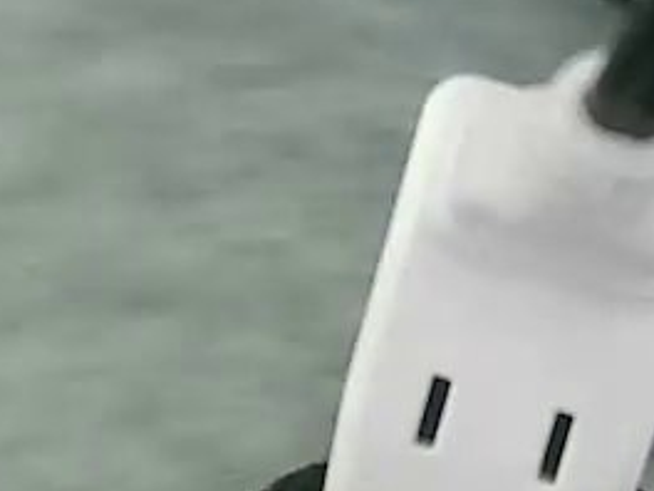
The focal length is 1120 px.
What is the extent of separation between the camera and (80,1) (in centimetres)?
22.8

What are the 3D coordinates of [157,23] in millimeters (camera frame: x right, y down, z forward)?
(-32, -42, 227)

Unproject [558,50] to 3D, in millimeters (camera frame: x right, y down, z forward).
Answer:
(45, -38, 218)

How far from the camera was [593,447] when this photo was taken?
0.107 m

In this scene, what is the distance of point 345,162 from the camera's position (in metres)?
0.225

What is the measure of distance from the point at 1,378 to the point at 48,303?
18mm

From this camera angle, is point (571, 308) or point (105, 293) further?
point (105, 293)

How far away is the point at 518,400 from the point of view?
108mm

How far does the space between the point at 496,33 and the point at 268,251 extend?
62 mm

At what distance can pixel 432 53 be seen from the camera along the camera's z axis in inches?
8.69

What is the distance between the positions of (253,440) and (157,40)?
0.081 metres

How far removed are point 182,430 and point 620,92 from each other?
160 millimetres

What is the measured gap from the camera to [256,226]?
22.8 centimetres

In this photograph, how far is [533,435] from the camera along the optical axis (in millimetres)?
108

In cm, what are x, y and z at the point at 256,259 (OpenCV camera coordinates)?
(-1.4, 0.3, 22.8)

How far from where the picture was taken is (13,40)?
230mm

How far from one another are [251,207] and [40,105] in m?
0.044

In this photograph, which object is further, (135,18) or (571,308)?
(135,18)

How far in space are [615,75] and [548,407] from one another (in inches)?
1.36

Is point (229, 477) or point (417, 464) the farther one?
point (229, 477)

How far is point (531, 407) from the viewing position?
0.354 feet
